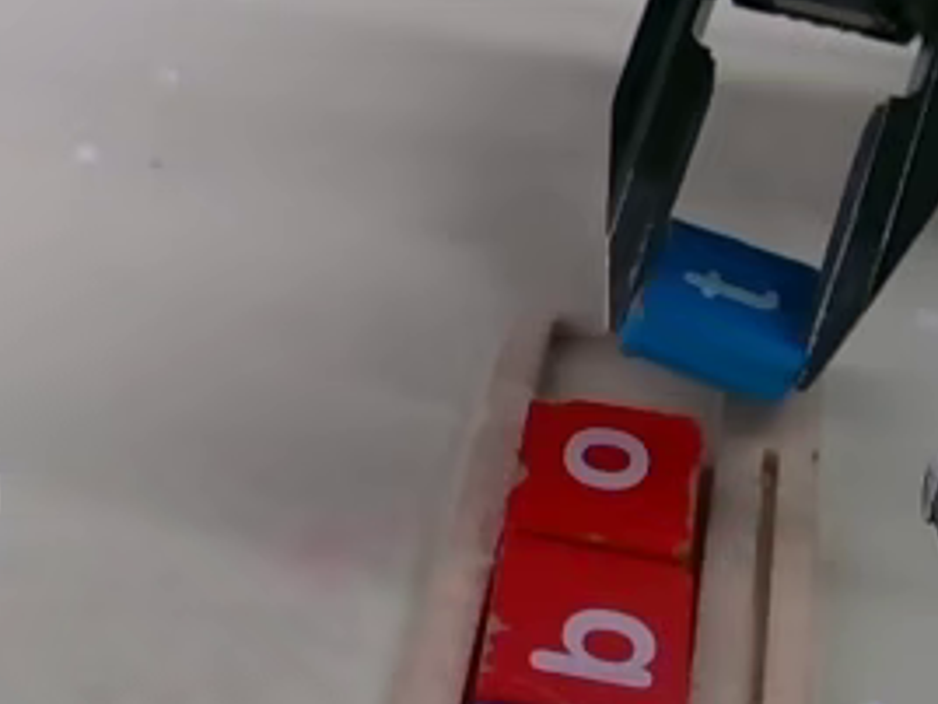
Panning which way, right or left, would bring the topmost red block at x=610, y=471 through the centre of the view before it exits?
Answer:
Right.
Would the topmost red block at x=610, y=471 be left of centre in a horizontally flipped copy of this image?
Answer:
Yes.
